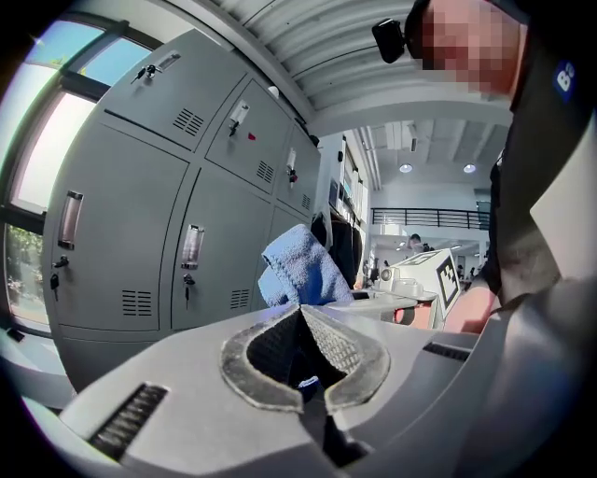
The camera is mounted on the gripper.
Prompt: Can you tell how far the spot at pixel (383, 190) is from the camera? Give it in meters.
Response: 5.14 m.

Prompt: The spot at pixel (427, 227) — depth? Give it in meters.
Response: 4.26 m.

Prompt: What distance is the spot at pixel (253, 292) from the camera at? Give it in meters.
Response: 0.47 m.

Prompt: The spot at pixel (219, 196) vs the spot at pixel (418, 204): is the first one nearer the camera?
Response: Yes.

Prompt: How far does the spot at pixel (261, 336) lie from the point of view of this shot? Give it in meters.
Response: 0.07 m.

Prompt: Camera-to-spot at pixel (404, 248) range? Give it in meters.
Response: 4.59 m.

